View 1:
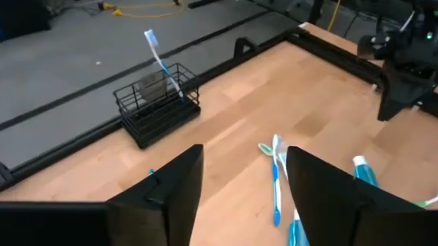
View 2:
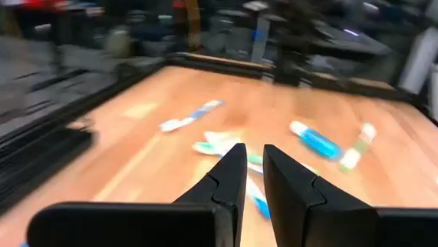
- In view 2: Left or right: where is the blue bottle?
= right
